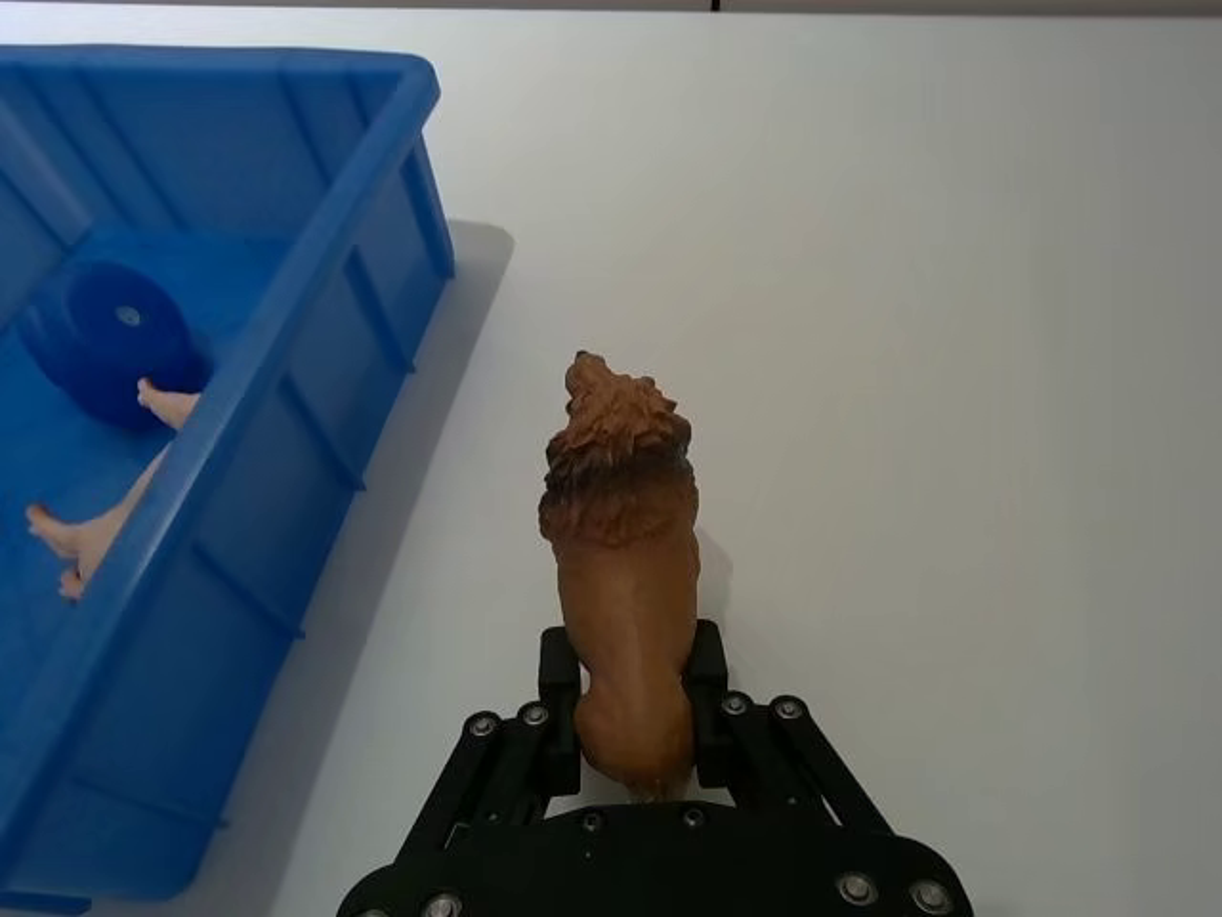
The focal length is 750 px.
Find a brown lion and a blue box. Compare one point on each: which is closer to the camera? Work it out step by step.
Brown lion: pixel (621, 554), depth: about 16.1 cm
Blue box: pixel (289, 440), depth: about 18.4 cm
Compare the depths: 16.1 < 18.4
Closer to the camera: brown lion
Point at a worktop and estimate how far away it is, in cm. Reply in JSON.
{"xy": [955, 287], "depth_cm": 26.1}
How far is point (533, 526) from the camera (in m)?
0.217
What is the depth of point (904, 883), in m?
0.098
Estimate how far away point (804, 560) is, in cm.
20.6
